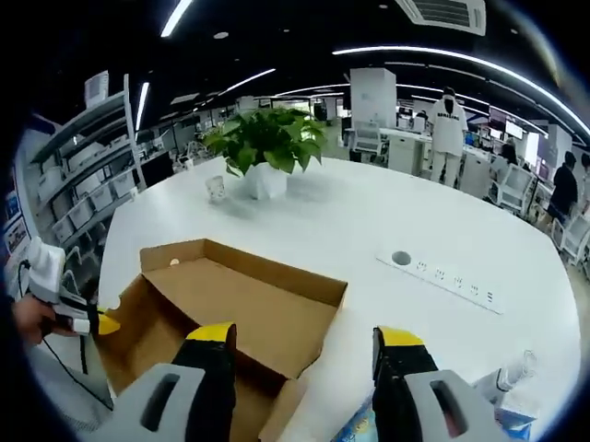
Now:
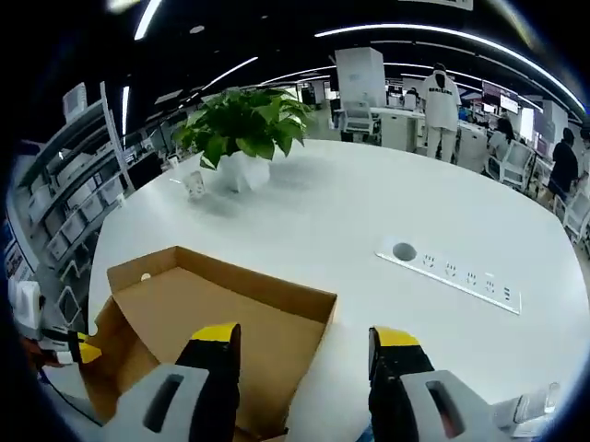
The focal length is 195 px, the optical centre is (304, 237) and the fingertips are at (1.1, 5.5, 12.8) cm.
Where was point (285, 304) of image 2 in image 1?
[302, 290]
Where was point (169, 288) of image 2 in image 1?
[195, 275]
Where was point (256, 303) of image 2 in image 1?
[276, 289]
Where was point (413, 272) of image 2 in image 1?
[407, 274]
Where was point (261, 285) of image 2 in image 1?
[282, 274]
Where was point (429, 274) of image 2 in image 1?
[421, 277]
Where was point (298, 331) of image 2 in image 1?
[311, 314]
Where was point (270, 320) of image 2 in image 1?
[288, 303]
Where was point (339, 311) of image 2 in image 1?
[348, 297]
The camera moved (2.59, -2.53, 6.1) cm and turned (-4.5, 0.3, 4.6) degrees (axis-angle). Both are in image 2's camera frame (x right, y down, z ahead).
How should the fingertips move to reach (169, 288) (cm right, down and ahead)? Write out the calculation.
Match in image 1: (195, 275)
Lens distortion: too large to triangulate
Depth: about 24.6 cm
Right of the camera: about -21.4 cm
Down from the camera: about 8.0 cm
Offset = (right, down, depth) - fingertips = (-21.4, 8.0, 24.6) - (1.1, 5.5, 12.8) = (-22.5, 2.5, 11.8) cm
Would the fingertips close on that exact spot? no
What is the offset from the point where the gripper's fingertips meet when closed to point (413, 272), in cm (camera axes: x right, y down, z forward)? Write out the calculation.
Match in image 1: (407, 274)
Lens distortion: noticeable, but triangulation still works here
Corrected for the turn = (407, 274) rotated by (4.5, -0.3, -4.6) degrees = (407, 250)
Shift in y = 250 - 272 = -22 px
Pixels from centre = 250 - 237 = 13 px
Depth = (focal length * move down - pixels from centre * move ahead) / shift = (195 * (-2.53) - 13 * 6.1) / (-22) = (-493.35 - 79.3) / (-22) = -572.65 / (-22) = 26.0 cm
Right of the camera: about 16.4 cm
Down from the camera: about 5.2 cm
Offset = (right, down, depth) - fingertips = (16.4, 5.2, 26.0) - (1.1, 5.5, 12.8) = (15.3, -0.3, 13.2) cm
Would the fingertips close on that exact spot? no
